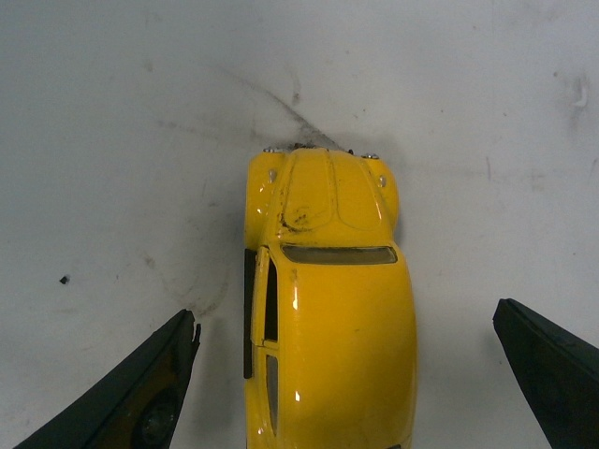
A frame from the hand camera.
For the surface at (572, 87) and the surface at (405, 133), how much farther from the camera is the first? Give it in millimeters. Answer: 26 millimeters
Measure how far the surface at (416, 14) and the surface at (572, 87) are from each other. Give it in millimeters. Answer: 83 millimeters
Checking: how far is the surface at (485, 301) from my camera right now? Give it in millimeters. Answer: 142 millimeters
